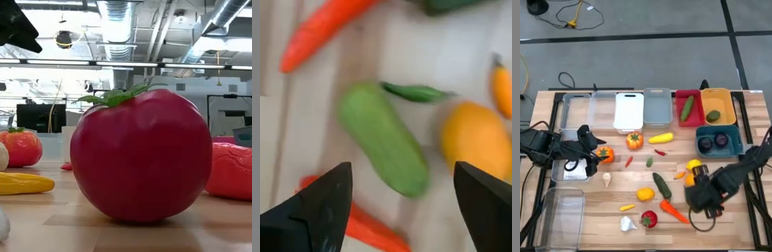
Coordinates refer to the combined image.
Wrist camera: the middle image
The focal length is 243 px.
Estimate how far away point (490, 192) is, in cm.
7.6
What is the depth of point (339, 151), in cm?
23.9
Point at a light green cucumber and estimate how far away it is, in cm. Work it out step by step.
Position in the image: (382, 138)
Endpoints: (349, 89), (420, 195)
Size in pixels = sqrt((420 - 349)^2 + (195 - 89)^2) = 128 px
Actual size: about 11.1 cm
Depth = focal length * actual size / size in pixels = 243 * 11.1 / 128 = 21.1 cm
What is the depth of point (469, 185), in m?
0.090
